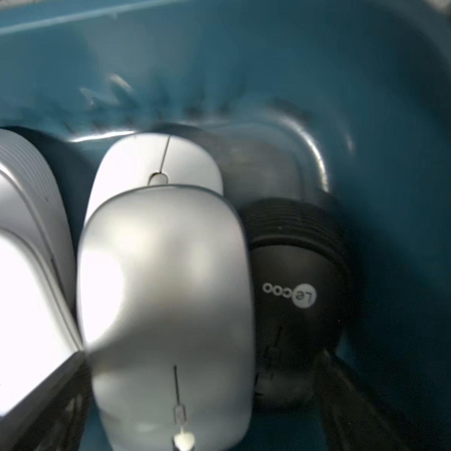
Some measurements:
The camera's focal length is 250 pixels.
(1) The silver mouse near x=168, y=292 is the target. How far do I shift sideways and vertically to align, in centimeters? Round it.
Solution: left by 1 and up by 3
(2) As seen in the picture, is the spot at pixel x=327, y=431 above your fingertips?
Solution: no
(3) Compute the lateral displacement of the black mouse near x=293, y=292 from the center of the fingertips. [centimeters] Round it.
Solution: right by 3
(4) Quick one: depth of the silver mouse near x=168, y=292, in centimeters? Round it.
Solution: 8
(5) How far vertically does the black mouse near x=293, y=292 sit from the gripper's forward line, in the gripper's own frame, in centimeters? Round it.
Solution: up by 2
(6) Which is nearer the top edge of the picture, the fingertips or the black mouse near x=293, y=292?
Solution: the black mouse near x=293, y=292
